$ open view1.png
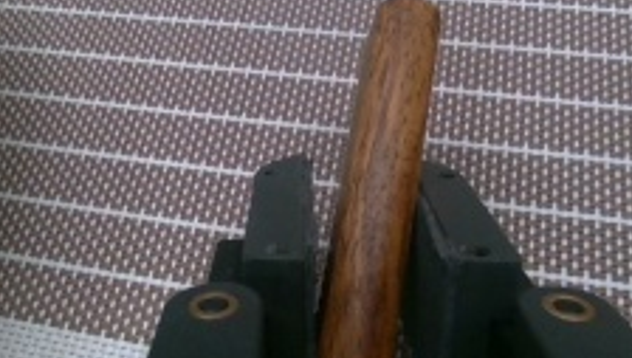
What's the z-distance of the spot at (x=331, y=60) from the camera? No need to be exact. approximately 141 mm
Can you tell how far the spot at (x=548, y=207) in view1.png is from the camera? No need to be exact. approximately 121 mm
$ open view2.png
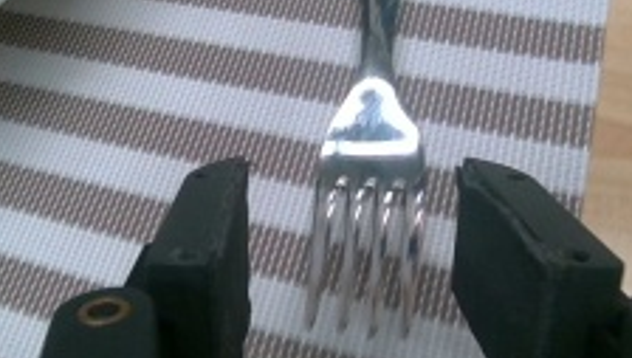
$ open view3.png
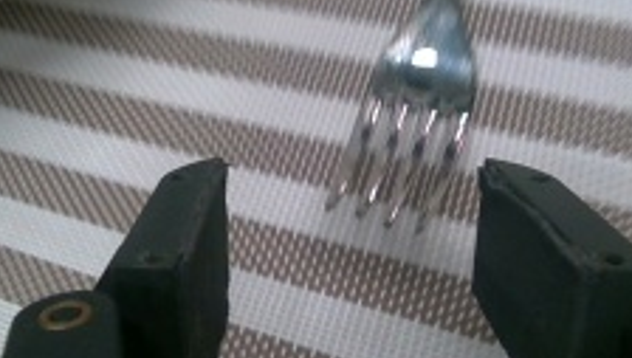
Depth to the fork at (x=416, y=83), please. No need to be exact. approximately 144 mm
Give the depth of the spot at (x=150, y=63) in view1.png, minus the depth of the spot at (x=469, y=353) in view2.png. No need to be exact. 20 mm
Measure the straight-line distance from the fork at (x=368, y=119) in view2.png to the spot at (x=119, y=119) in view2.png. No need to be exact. approximately 65 mm
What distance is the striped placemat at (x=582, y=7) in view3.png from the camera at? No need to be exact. approximately 147 mm
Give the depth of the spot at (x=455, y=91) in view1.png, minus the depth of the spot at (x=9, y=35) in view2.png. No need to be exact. -40 mm
